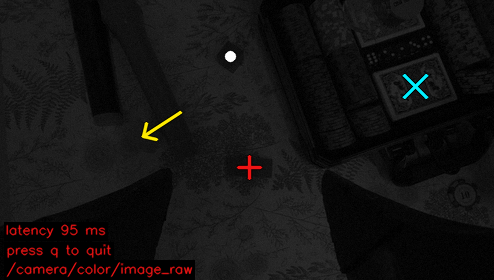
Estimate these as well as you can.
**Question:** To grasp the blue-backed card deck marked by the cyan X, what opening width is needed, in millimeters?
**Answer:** Approx. 65 mm

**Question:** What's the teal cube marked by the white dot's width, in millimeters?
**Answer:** Approx. 31 mm

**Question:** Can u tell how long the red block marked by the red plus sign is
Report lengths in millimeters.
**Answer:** Approx. 55 mm

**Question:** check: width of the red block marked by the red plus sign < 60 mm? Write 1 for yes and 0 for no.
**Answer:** 1

